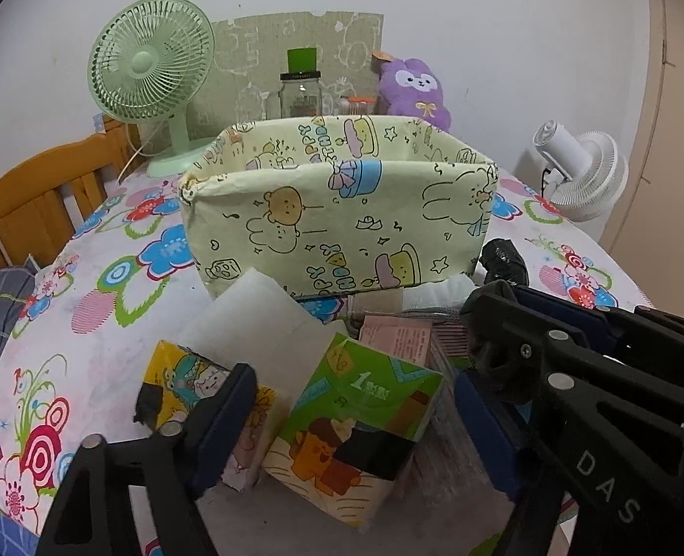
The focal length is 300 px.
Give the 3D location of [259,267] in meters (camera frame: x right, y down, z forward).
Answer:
(-0.051, -0.007, 0.185)

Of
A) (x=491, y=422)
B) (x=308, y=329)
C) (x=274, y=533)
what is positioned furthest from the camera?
(x=308, y=329)

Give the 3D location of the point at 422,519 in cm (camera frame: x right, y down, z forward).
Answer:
(3.6, 11.2, 10.4)

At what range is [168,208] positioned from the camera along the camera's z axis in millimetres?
344

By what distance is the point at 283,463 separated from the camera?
105 mm

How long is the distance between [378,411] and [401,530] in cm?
6.5

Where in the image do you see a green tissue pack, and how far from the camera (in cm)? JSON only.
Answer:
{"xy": [351, 430], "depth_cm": 10.5}

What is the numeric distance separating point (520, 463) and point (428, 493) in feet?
0.275

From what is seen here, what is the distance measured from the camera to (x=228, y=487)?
117mm

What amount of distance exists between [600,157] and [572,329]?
0.792 metres

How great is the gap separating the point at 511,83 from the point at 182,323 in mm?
877

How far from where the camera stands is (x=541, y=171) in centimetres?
77.8

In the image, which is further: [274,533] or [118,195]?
[118,195]

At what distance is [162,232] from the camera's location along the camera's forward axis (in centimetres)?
29.8

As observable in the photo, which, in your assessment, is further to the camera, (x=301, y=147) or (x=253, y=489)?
(x=301, y=147)

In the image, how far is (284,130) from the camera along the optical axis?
10.35 inches

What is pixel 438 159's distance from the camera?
233 millimetres

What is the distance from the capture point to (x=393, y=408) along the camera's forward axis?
0.352ft
